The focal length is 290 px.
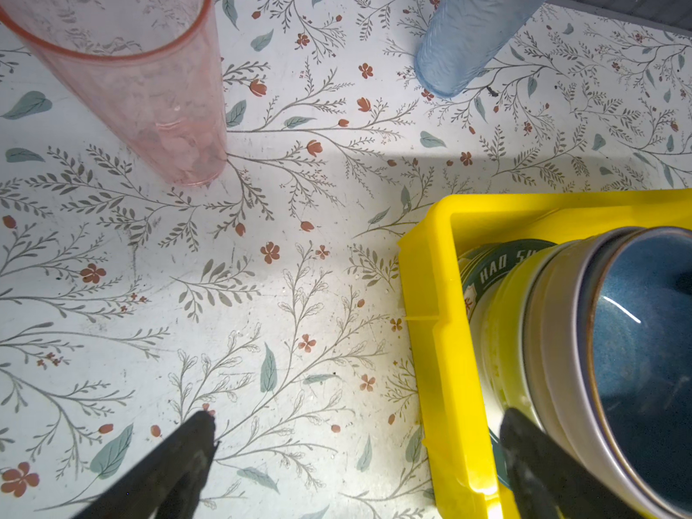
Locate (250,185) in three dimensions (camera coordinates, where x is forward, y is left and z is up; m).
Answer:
(0.262, 0.085, 0.062)

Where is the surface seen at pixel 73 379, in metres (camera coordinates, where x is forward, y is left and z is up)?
(0.208, 0.189, -0.078)

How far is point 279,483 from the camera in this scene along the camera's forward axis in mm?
225

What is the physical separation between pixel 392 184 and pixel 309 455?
0.24m

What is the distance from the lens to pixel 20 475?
0.19 m

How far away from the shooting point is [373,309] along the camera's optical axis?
267 millimetres

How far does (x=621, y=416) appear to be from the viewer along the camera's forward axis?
19.7 centimetres

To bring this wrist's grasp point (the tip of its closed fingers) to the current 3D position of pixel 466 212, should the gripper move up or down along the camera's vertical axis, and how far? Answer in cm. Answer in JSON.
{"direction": "up", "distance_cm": 8.1}

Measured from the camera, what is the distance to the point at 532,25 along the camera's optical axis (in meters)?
0.40

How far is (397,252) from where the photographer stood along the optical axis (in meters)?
0.28

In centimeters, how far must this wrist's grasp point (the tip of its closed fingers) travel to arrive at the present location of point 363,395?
16.8

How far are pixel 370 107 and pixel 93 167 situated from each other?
250 millimetres

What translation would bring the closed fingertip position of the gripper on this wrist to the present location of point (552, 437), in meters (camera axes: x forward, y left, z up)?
(0.069, -0.116, -0.044)

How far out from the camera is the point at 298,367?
0.798 feet

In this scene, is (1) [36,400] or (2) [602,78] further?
(2) [602,78]

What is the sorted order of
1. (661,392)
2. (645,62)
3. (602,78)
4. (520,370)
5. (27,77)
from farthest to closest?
(645,62), (602,78), (27,77), (661,392), (520,370)

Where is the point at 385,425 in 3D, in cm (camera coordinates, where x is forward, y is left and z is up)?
(25.1, -3.4, -13.4)

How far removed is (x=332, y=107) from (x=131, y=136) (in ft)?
0.61

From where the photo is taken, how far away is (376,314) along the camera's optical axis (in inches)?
10.53

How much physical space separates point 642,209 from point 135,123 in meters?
0.39

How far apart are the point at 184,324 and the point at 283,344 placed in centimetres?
7.7

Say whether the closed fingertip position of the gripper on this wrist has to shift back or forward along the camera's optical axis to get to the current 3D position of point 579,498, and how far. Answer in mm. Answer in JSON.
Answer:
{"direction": "back", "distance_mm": 34}

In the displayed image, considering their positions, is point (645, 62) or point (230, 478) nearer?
point (230, 478)

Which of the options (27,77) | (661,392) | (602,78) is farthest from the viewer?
(602,78)

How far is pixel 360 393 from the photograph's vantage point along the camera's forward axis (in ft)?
0.82

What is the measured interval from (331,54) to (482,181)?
20.7 cm

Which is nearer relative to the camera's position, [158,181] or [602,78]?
[158,181]
